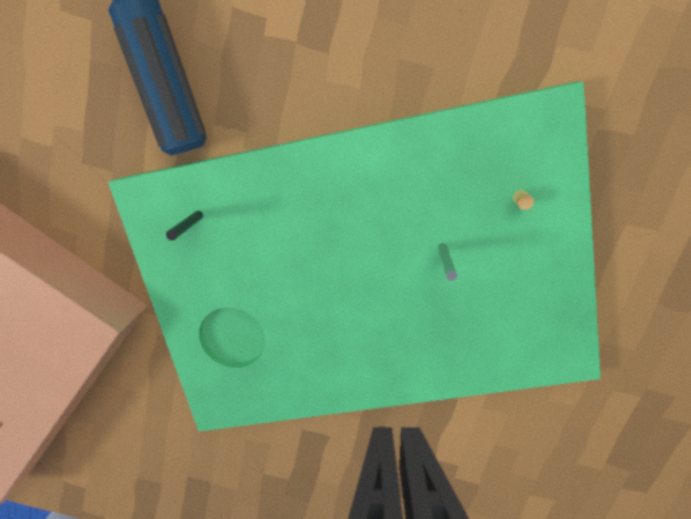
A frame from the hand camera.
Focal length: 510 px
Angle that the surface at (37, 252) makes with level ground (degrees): 90 deg
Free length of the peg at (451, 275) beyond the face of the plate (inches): 1.4 inches
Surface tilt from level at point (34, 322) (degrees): 0 deg
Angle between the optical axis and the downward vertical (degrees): 20 deg
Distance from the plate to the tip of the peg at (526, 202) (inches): 0.4 inches
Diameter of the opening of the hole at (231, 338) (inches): 1.4 inches
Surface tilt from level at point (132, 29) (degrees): 8 deg
